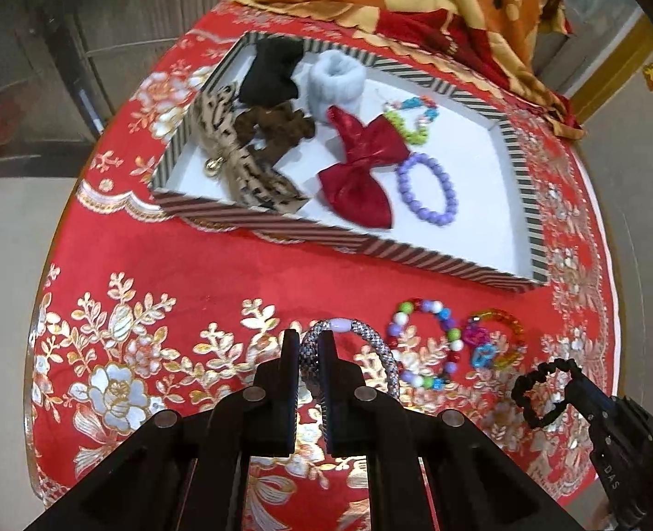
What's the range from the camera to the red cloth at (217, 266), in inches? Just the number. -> 7.3
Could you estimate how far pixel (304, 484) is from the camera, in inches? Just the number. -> 6.0
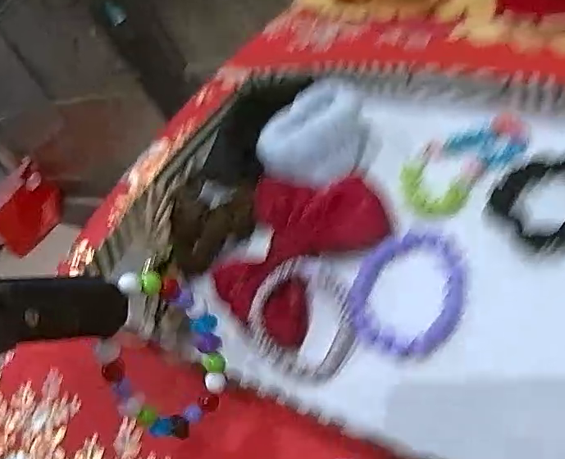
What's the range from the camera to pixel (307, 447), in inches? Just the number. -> 8.6
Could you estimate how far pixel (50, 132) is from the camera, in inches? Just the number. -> 77.3
